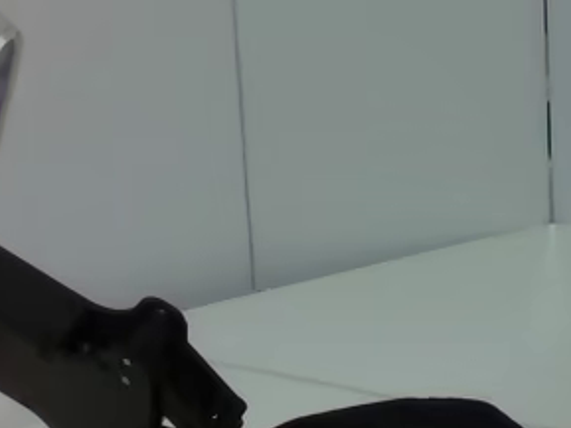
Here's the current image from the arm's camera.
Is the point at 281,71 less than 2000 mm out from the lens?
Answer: yep
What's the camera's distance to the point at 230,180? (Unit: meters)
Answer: 1.068 m or so.
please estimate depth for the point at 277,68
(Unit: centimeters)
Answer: About 108.8 cm.
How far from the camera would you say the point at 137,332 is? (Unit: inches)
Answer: Looks like 17.6 in.
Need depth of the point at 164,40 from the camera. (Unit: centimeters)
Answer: I'd estimate 101.7 cm.
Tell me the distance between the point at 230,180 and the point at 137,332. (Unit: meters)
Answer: About 0.625 m.
